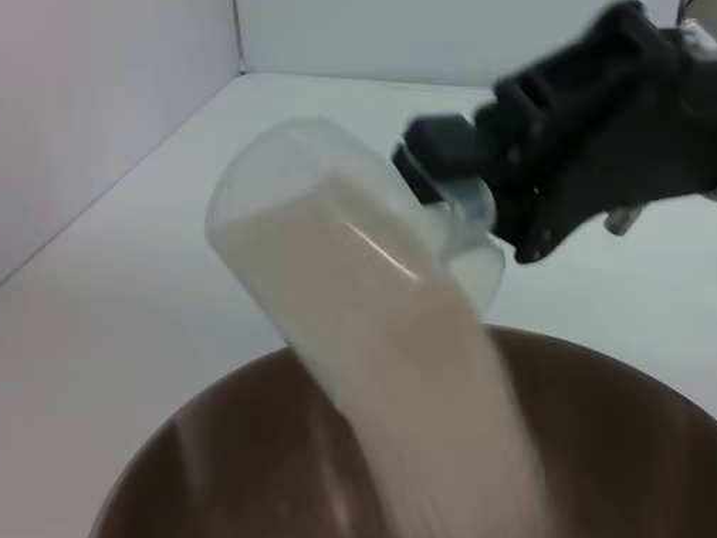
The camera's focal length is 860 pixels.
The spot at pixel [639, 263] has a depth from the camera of 21.4 inches.
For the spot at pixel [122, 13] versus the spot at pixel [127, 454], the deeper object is the spot at pixel [122, 13].
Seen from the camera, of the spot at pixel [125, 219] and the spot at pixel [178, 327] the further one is the spot at pixel [125, 219].
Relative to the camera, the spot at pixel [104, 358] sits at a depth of 19.2 inches.
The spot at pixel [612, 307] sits 20.0 inches from the camera.
